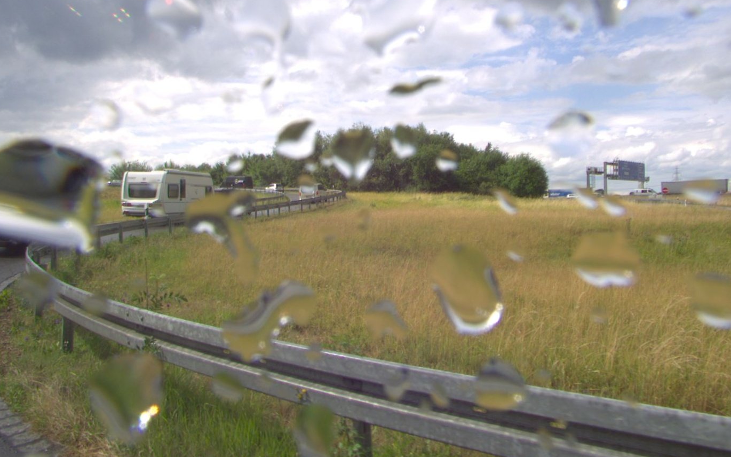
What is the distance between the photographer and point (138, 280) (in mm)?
10253

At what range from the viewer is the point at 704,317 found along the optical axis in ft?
25.2

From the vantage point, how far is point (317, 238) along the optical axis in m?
20.3

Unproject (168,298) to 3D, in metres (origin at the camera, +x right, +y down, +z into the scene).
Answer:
(-3.25, 1.10, 8.65)

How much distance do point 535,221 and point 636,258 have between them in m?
11.3

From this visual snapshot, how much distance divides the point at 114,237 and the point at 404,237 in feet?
36.5

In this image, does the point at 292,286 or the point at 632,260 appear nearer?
the point at 292,286

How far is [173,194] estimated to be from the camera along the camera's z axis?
2593 cm

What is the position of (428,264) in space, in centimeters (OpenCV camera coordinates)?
(189, 101, 1592)

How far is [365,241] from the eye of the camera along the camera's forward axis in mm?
20269

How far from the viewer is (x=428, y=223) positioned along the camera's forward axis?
27.0m

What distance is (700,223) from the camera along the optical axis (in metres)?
26.8

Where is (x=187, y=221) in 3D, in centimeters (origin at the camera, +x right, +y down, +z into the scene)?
(-770, -30, 2251)

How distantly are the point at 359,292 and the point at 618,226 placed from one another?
2075 cm

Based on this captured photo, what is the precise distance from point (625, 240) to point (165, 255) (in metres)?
18.5

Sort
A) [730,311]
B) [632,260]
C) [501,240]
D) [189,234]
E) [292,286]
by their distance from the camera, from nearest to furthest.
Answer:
[730,311], [292,286], [632,260], [189,234], [501,240]

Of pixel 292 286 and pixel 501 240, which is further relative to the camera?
pixel 501 240

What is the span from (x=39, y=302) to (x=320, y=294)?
414 cm

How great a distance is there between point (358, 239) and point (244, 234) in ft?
14.6

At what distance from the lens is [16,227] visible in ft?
44.6

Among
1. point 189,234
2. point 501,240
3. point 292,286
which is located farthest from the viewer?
point 501,240

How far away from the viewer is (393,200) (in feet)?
200

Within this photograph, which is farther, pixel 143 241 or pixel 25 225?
pixel 143 241
